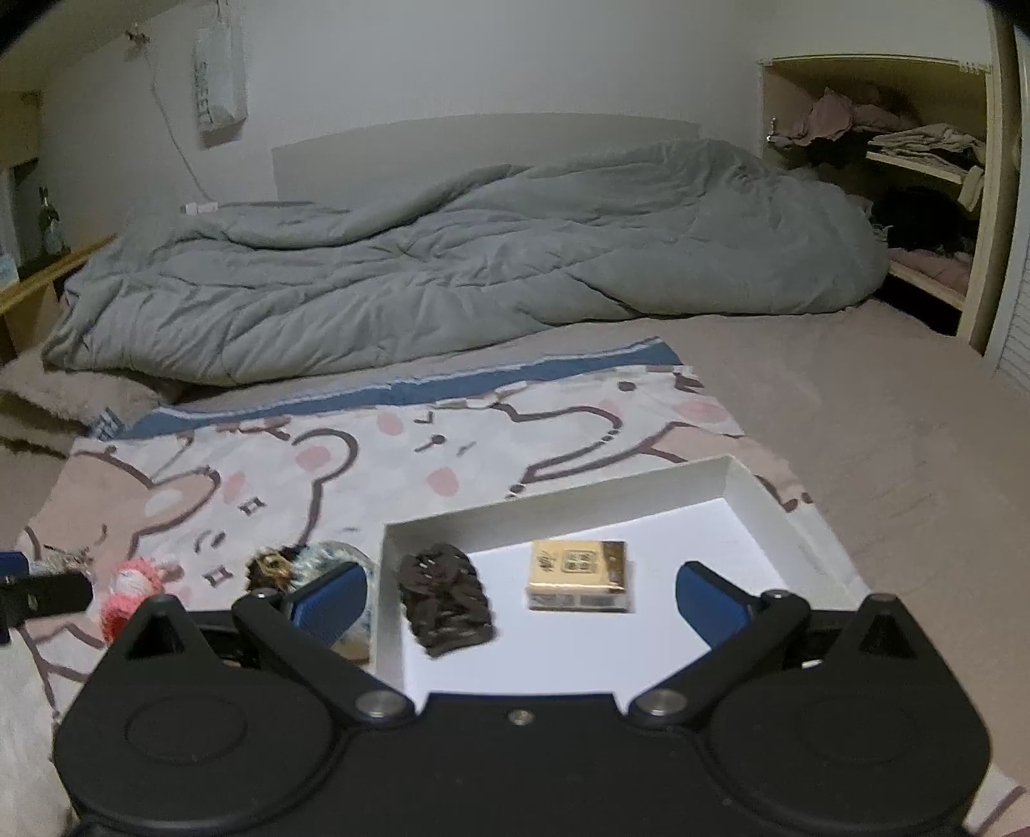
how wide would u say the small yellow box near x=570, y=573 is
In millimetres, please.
72 millimetres
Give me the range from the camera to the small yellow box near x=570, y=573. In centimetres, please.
34.8 centimetres
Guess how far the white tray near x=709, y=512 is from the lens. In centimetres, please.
42.3 centimetres
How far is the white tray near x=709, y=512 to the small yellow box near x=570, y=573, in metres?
0.161 metres
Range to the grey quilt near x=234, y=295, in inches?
29.0 inches
